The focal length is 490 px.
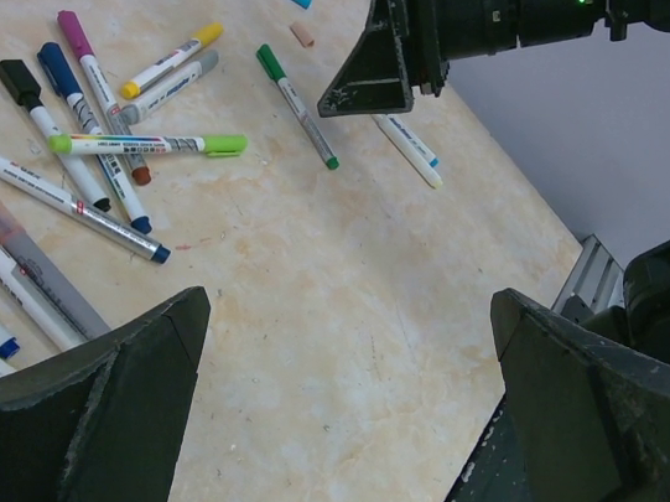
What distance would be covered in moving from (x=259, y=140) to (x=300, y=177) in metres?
0.044

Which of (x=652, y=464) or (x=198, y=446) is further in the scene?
(x=198, y=446)

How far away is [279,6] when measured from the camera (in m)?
0.532

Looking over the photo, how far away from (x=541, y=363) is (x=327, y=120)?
390mm

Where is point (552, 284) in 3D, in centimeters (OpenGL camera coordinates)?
(25.9, -4.0, -56.7)

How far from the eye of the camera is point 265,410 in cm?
27.0

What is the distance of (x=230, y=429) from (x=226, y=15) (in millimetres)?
382

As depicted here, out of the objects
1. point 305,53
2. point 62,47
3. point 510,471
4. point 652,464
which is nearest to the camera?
point 652,464

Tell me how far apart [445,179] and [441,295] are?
17.4cm

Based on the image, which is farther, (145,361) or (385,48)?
(385,48)

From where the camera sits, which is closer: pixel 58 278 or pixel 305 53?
pixel 58 278

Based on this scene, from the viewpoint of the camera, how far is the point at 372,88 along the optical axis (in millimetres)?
363

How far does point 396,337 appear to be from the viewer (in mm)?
363

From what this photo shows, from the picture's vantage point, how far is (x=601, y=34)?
63.6 centimetres

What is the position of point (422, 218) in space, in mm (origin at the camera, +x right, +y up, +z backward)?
(86, 32, -472)

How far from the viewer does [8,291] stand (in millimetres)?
224

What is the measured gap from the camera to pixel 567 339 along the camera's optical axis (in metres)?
0.099

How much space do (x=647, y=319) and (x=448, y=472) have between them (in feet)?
0.735

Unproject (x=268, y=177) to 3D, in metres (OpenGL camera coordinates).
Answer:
(-0.051, 0.056, -0.372)

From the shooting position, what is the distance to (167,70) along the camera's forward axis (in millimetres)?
359

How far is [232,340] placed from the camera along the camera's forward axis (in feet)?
0.923

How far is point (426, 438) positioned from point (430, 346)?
74mm

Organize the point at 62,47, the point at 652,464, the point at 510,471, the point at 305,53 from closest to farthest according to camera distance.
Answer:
the point at 652,464, the point at 62,47, the point at 510,471, the point at 305,53
